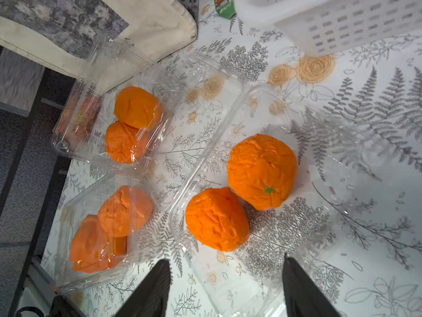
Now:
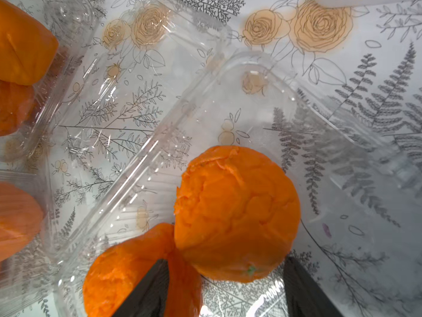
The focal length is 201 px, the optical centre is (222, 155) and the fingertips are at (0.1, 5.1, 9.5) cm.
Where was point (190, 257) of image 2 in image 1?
[241, 192]
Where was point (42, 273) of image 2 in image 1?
[150, 246]
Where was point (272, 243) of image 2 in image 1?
[276, 171]
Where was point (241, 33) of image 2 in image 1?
[267, 81]
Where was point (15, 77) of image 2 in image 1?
[144, 126]
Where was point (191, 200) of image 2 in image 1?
[234, 158]
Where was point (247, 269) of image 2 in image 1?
[264, 189]
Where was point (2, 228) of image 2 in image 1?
[136, 209]
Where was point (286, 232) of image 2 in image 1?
[284, 167]
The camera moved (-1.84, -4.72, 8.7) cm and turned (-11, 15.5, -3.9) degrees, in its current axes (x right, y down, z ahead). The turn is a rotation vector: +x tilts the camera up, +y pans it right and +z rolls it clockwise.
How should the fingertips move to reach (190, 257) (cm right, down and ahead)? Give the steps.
In image 1: (241, 192)
Lens distortion: small
Corrected for the turn = (241, 192) rotated by (11, -15.5, 3.9) degrees = (185, 152)
Disparity in y = 152 - 257 = -105 px
Pixels from centre = 152 - 155 = -3 px
Depth = (focal length * move down - pixels from centre * move ahead) / disparity = (201 * (-4.72) - (-3) * 8.7) / (-105) = (-948.72 - (-26.1)) / (-105) = -922.62 / (-105) = 8.8 cm
Right of the camera ≈ -1.4 cm
Down from the camera ≈ 4.2 cm
Offset = (right, down, depth) - fingertips = (-1.4, 4.2, 8.8) - (0.1, 5.1, 9.5) = (-1.5, -0.9, -0.7) cm
If I closed now, would that point be between the fingertips? maybe
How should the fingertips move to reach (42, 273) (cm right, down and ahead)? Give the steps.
In image 1: (150, 246)
Lens distortion: small
Corrected for the turn = (150, 246) rotated by (11, -15.5, 3.9) degrees = (82, 205)
Disparity in y = 205 - 273 = -68 px
Pixels from centre = 205 - 155 = 50 px
Depth = (focal length * move down - pixels from centre * move ahead) / disparity = (201 * (-4.72) - 50 * 8.7) / (-68) = (-948.72 - 435) / (-68) = -1383.72 / (-68) = 20.3 cm
Right of the camera ≈ -18.4 cm
Down from the camera ≈ 11.2 cm
Offset = (right, down, depth) - fingertips = (-18.4, 11.2, 20.3) - (0.1, 5.1, 9.5) = (-18.5, 6.1, 10.8) cm
If I closed now, would that point be between the fingertips? no
